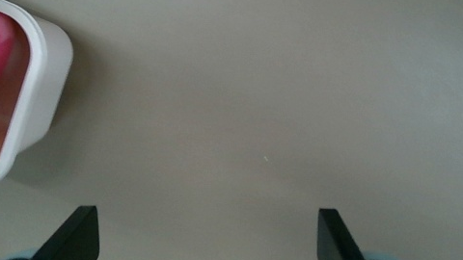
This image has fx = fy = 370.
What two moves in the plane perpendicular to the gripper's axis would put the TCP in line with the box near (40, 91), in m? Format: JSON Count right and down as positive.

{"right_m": -0.232, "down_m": -0.013}

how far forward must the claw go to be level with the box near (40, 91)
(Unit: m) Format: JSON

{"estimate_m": 0.305}

